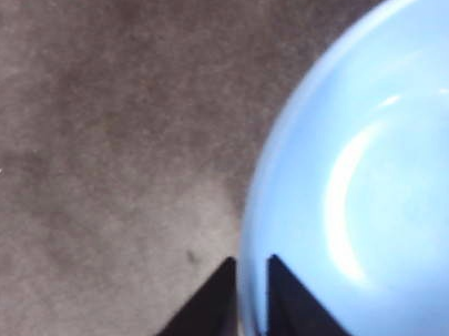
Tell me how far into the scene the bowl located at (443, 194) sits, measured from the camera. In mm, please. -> 155 mm
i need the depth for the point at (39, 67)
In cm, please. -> 15.2 cm
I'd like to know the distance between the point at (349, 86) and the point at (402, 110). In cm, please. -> 2.6 cm
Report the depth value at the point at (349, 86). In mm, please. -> 131 mm
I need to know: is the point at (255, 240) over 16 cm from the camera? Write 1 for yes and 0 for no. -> 0
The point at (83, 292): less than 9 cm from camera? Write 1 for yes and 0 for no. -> 0
